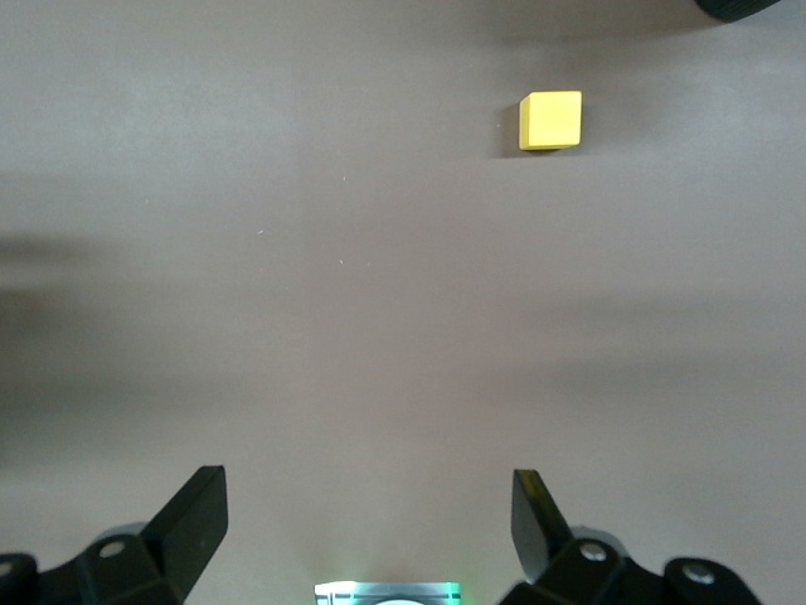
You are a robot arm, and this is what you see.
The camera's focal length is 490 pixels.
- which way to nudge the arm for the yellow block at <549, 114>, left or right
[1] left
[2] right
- [2]
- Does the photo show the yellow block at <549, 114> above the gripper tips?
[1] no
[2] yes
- [2]
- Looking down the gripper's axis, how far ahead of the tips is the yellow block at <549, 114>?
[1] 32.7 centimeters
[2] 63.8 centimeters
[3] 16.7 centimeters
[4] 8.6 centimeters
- [1]
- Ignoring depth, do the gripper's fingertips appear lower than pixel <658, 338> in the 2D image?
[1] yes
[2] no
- [1]
